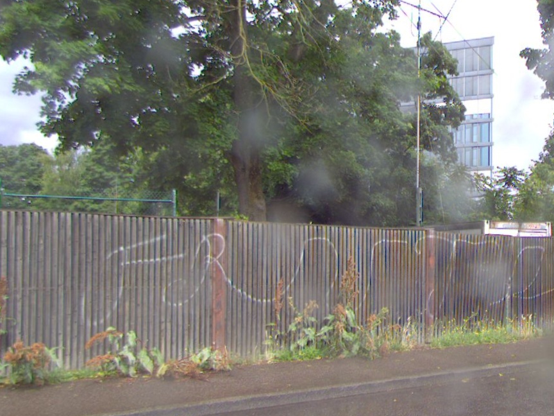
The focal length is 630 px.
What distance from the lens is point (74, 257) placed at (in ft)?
29.3

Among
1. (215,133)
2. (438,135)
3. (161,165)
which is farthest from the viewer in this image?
(438,135)

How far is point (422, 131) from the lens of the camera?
1175 inches

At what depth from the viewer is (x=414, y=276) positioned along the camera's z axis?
441 inches

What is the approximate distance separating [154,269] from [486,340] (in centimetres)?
596

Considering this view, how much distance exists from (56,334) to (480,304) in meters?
7.43

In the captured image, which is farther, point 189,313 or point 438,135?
point 438,135

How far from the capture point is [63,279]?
349 inches

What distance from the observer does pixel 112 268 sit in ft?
29.9

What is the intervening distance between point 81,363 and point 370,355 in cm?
406

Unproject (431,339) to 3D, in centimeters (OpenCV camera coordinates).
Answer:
(274, 224, 1083)

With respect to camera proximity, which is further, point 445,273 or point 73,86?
point 73,86

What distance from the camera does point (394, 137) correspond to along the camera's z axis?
32.5 meters

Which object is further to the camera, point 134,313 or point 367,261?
point 367,261

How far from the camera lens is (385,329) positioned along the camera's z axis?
1088 centimetres

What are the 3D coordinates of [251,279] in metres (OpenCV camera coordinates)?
(-0.37, 1.06, 9.93)

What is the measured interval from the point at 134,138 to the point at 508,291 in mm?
9867

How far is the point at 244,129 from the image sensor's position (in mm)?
19630

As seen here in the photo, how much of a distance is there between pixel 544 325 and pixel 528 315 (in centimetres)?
40

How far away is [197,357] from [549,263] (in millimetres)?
8019

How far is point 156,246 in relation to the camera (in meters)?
9.38

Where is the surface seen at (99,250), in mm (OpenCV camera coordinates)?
(-2320, 565, 9052)

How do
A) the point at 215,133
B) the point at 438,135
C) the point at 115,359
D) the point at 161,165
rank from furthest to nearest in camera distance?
the point at 438,135
the point at 161,165
the point at 215,133
the point at 115,359
